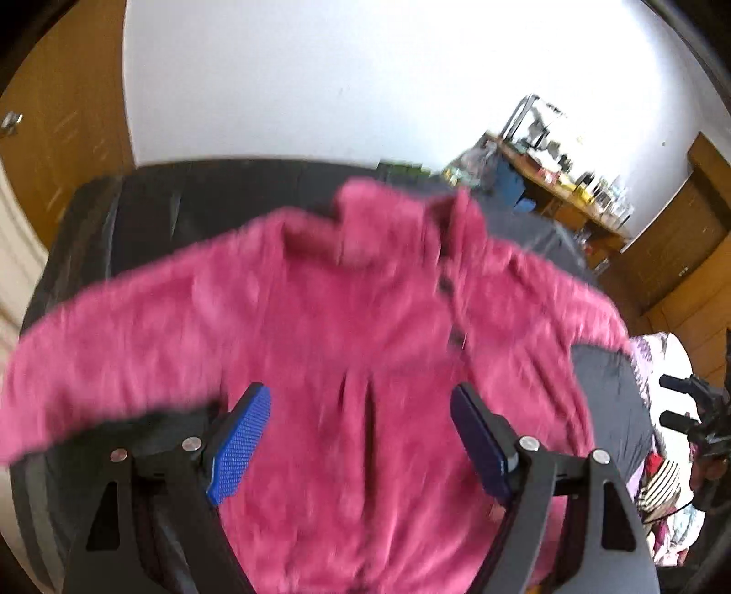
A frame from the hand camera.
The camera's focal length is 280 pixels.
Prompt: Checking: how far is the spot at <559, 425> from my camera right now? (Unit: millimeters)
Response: 286

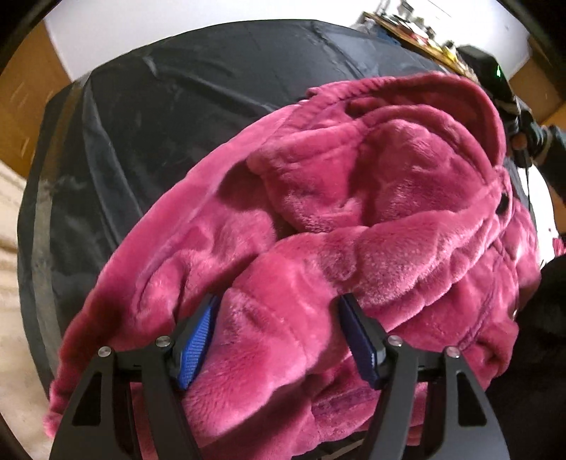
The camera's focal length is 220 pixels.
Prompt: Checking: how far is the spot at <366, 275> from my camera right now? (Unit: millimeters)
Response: 108

